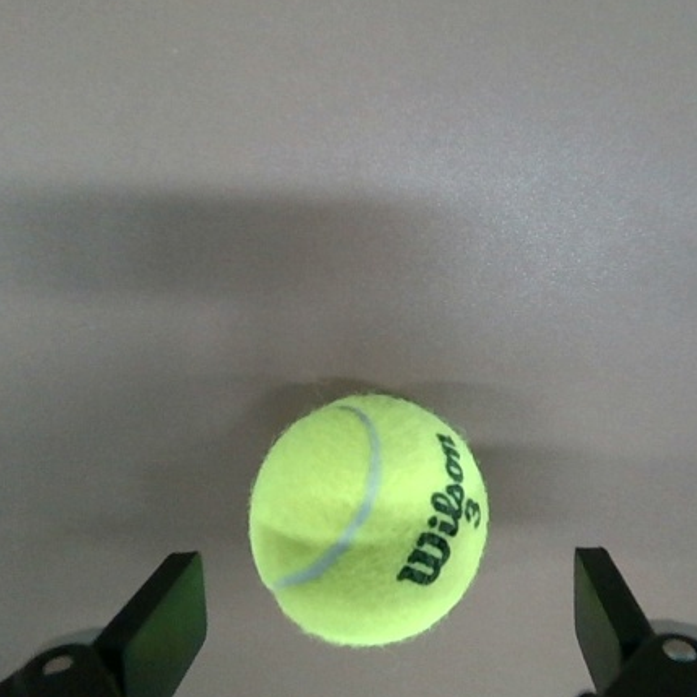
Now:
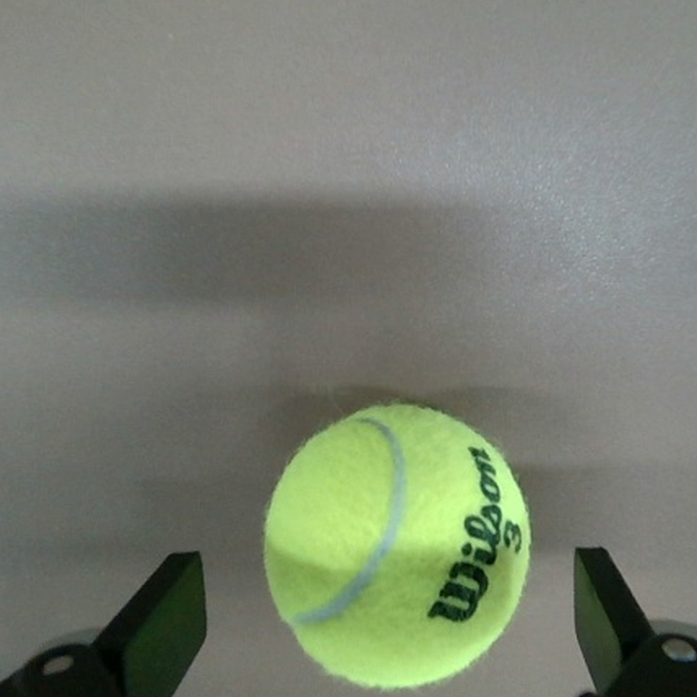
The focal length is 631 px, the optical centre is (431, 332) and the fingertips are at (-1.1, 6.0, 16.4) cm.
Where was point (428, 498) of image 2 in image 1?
[400, 476]
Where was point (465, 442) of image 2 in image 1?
[433, 429]
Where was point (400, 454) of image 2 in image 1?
[376, 437]
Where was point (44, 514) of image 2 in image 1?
[39, 492]
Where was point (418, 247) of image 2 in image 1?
[395, 252]
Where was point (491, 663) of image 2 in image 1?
[452, 629]
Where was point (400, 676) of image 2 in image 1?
[370, 634]
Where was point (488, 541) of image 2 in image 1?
[451, 516]
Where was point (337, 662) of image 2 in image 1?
[314, 621]
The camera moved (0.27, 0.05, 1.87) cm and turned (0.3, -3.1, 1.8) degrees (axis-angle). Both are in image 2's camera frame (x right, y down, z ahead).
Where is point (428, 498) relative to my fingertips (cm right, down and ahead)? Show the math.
Match in image 1: (400, 476)
Lens distortion: small
With the camera's turn undone = (400, 476) rotated by (-0.3, 3.1, -1.8) degrees = (439, 480)
Parallax in y = 480 − 498 = -18 px
Pixels from centre = 480 − 332 = 148 px
Depth = (focal length × move down − pixels from centre × move ahead) ÷ parallax = (631 × 0.05 − 148 × 1.87) ÷ (-18) = (31.55 − 276.76) ÷ (-18) = -245.21 ÷ (-18) = 13.6 cm
Right of the camera = (x − centre x) × depth ÷ focal length = (428 − 431) × 13.6 ÷ 631 = -0.1 cm
Down from the camera = (y − centre y) × depth ÷ focal length = (498 − 332) × 13.6 ÷ 631 = 3.6 cm
From the fingertips = (right, down, depth) − fingertips = (-0.1, 3.6, 13.6) − (-1.1, 6.0, 16.4) = (1.0, -2.4, -2.8) cm
Between the fingers? no
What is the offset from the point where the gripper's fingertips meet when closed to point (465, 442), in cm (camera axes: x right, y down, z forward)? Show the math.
Match in image 1: (433, 429)
Lens distortion: small
With the camera's turn undone = (433, 429) rotated by (-0.3, 3.1, -1.8) degrees = (470, 432)
Parallax in y = 432 − 442 = -10 px
Pixels from centre = 432 − 332 = 100 px
Depth = (focal length × move down − pixels from centre × move ahead) ÷ parallax = (631 × 0.05 − 100 × 1.87) ÷ (-10) = (31.55 − 187) ÷ (-10) = -155.45 ÷ (-10) = 15.5 cm
Right of the camera = (x − centre x) × depth ÷ focal length = (465 − 431) × 15.5 ÷ 631 = 0.8 cm
Down from the camera = (y − centre y) × depth ÷ focal length = (442 − 332) × 15.5 ÷ 631 = 2.7 cm
From the fingertips = (right, down, depth) − fingertips = (0.8, 2.7, 15.5) − (-1.1, 6.0, 16.4) = (1.9, -3.3, -0.9) cm
Between the fingers? no
